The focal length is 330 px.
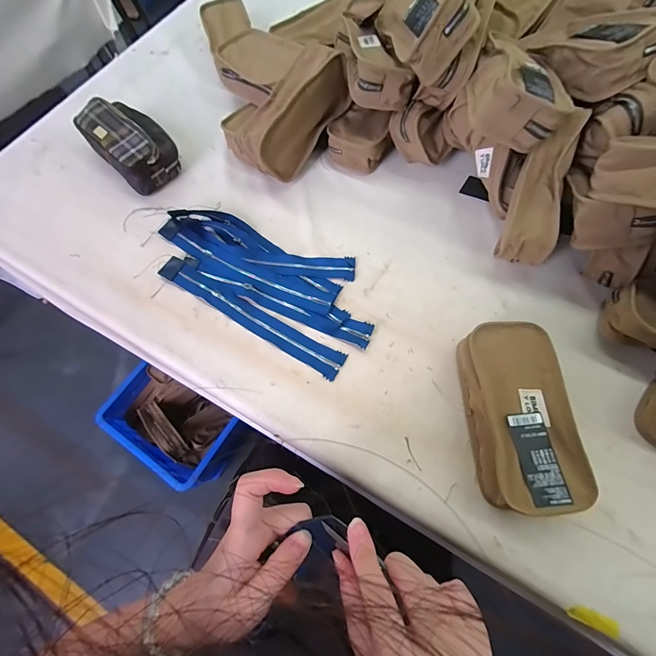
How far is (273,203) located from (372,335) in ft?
0.887

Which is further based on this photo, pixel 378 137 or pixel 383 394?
pixel 378 137

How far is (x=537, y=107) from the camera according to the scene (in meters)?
0.340

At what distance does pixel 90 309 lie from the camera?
45.8cm

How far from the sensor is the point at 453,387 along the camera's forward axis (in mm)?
400

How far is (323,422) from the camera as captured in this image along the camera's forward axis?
0.391 m

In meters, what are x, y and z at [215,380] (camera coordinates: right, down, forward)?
(-0.142, 0.066, 0.419)

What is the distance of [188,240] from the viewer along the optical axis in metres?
0.504

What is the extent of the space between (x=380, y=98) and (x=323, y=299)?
0.959 ft

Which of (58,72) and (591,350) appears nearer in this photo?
(591,350)

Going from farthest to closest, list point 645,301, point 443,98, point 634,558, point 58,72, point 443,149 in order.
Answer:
point 58,72 → point 443,149 → point 443,98 → point 645,301 → point 634,558

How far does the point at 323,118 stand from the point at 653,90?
40.0 cm

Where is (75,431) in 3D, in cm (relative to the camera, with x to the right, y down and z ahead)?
(-114.4, 46.9, 151.4)

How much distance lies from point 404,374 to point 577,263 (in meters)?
0.299

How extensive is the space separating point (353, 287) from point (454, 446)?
23.3 centimetres

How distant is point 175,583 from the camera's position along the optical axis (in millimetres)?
275

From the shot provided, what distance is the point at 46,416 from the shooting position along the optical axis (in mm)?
1462

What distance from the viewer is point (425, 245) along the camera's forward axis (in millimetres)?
487

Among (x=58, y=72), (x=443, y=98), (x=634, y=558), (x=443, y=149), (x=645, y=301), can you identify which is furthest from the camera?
(x=58, y=72)

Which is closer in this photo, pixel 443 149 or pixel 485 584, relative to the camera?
pixel 443 149

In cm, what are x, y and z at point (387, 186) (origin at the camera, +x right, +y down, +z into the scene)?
(9.4, -22.6, 53.3)

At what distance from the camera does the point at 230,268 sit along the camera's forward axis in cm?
47.7

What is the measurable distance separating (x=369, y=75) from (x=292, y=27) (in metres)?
0.297
